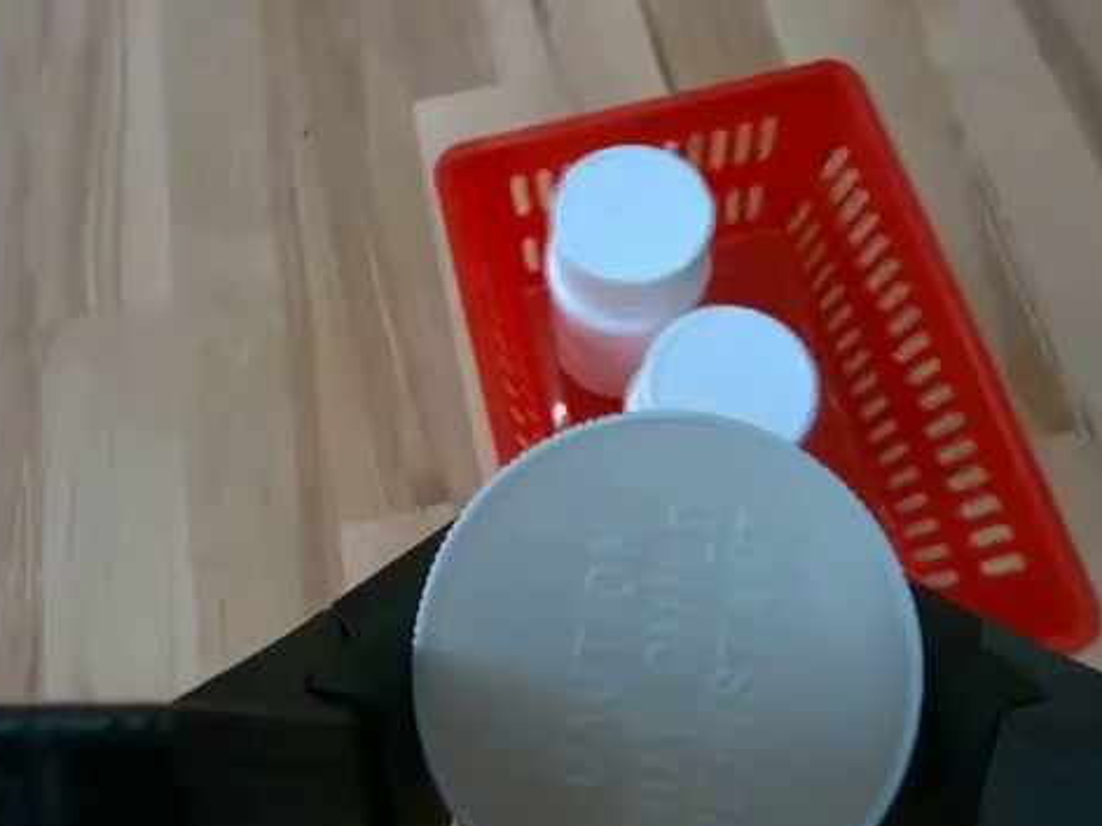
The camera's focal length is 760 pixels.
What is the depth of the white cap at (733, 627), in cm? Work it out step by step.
Actual span ≈ 4.5 cm
Endpoints: (417, 627), (918, 627)
Span in pixels = 918 - 417 = 501 px
Distance = focal length * actual span / span in pixels = 760 * 4.5 / 501 = 6.8 cm
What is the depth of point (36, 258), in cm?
25.3
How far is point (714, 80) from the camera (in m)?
0.26
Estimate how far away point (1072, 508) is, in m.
0.21
